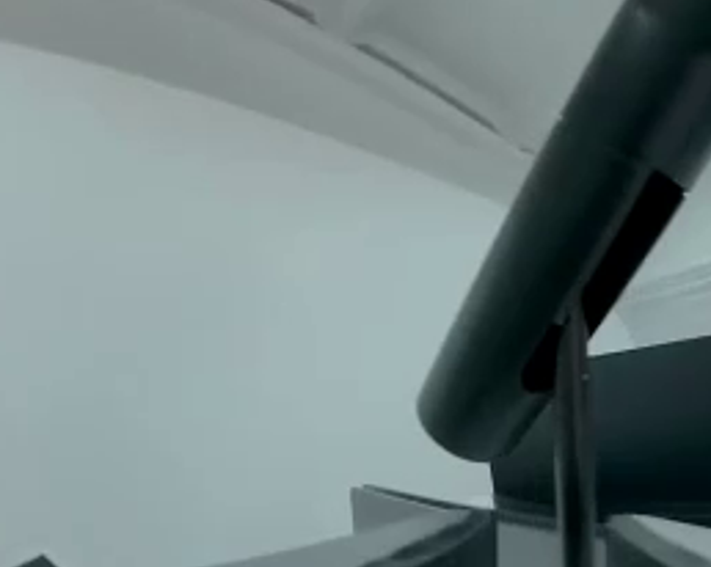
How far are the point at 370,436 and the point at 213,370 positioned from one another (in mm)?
658

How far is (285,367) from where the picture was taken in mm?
1665

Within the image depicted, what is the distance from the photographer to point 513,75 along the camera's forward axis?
2.635 metres

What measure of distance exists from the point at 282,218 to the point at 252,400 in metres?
0.757

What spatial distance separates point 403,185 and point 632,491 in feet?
6.571

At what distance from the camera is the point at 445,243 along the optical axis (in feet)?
7.453

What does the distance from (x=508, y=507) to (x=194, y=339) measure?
1247 mm

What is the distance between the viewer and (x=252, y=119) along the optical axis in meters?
1.989

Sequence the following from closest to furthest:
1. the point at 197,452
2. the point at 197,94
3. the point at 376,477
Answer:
1. the point at 197,452
2. the point at 376,477
3. the point at 197,94

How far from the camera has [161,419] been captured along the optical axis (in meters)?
1.417

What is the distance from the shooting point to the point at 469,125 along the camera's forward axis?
2.754 m

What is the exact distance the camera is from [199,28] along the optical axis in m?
2.064

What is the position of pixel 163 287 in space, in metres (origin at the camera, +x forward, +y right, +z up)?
(1.574, -0.685, -0.009)

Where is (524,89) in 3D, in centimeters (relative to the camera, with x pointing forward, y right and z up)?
(271.7, 111.2, 143.9)

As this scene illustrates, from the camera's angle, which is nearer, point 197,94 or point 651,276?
point 197,94

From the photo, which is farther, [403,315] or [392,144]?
[392,144]

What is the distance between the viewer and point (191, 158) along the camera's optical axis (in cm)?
178.6
